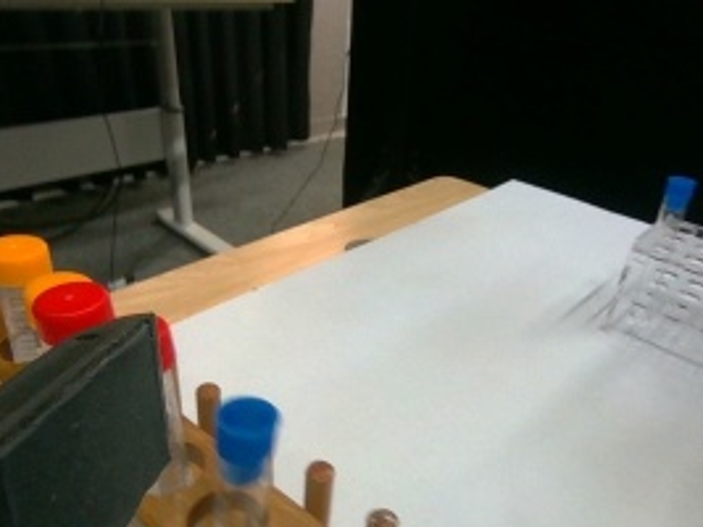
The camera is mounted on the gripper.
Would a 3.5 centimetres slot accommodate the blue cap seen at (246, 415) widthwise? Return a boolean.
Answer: True
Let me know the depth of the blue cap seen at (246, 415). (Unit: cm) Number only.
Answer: 15.1
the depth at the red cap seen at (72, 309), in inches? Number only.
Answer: 6.4
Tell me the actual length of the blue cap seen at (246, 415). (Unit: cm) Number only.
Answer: 2.2
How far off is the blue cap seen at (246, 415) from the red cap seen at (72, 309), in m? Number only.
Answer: 0.060
